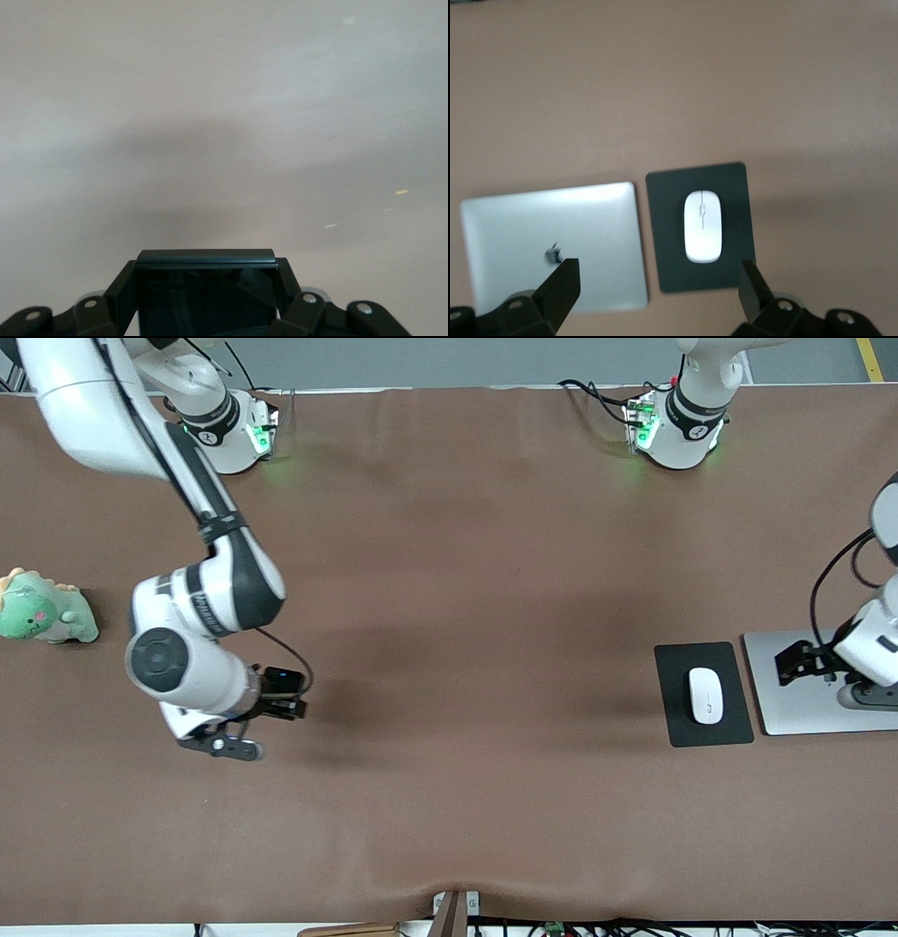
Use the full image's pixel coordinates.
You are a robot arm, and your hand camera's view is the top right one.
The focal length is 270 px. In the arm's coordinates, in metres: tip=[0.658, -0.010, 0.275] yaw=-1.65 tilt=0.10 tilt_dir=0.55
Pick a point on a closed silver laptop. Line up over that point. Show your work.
Closed silver laptop: pixel (548, 238)
Spot straight below the gripper: (680, 208)
Error right in the image ≈ -0.225 m
Error up in the image ≈ -0.051 m
Image right, in the arm's axes = (cos(yaw), sin(yaw)) = (cos(-1.65), sin(-1.65)) = (-0.079, -0.997)
Image up, in the arm's axes = (-sin(yaw), cos(yaw)) = (0.997, -0.079)
Move = error right × image right + error up × image up = -0.225 × (-0.079, -0.997) + (-0.051) × (0.997, -0.079) = (-0.033, 0.228) m
New position = tip + move = (0.658, -0.010) + (-0.033, 0.228) = (0.625, 0.218) m
Distance to move = √((-0.033)² + 0.228²) = 0.230 m
Lined up before moving (within 0.02 m)? 0.230 ≥ 0.02, so no
